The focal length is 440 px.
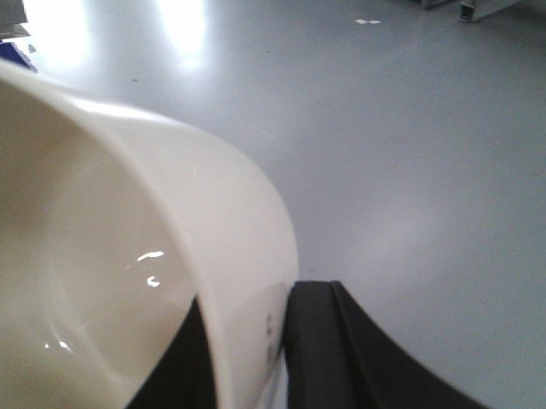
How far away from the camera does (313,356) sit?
9.3cm

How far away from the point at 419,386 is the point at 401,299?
1284mm

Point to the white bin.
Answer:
(118, 262)

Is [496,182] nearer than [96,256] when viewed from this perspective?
No

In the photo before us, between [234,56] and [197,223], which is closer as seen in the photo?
[197,223]

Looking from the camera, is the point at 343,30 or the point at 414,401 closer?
the point at 414,401

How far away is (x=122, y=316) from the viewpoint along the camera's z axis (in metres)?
0.171

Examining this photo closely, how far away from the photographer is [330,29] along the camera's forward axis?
8.018ft

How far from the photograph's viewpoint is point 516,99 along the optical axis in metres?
1.878

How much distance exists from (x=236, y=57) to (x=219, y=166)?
2.338 m

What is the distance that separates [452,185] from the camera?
156.8cm

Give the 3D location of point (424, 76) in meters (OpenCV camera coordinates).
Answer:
(0.702, -0.599, 2.064)

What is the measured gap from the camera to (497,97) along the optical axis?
189.8 cm

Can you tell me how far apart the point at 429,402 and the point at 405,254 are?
1.368m

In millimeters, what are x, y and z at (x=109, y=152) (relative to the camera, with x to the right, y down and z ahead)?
(-58, -19, 156)

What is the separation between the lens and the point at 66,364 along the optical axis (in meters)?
0.170

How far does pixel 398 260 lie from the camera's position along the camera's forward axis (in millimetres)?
1366

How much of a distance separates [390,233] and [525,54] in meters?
1.365
